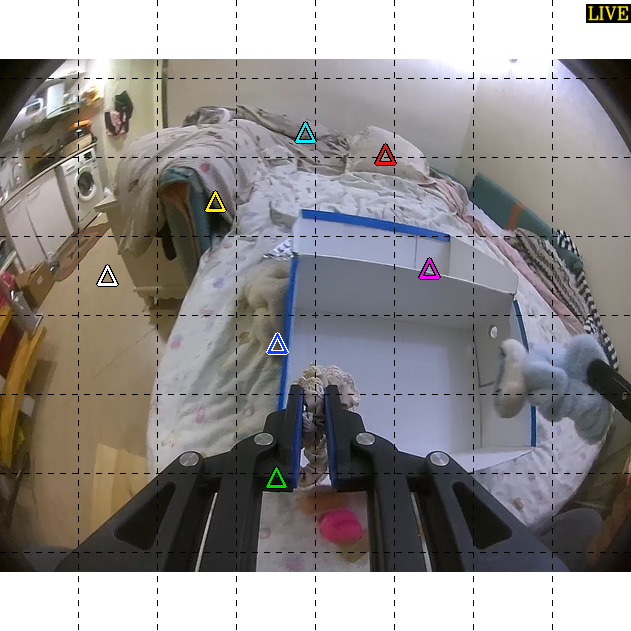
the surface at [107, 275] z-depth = 43.9 inches.
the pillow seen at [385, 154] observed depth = 35.7 inches.
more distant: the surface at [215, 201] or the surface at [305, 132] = The surface at [305, 132].
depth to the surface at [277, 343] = 13.3 inches.
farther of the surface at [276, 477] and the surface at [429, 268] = The surface at [429, 268].
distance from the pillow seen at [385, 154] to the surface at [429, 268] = 32.4 inches.
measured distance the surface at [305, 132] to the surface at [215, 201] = 42.3 inches.
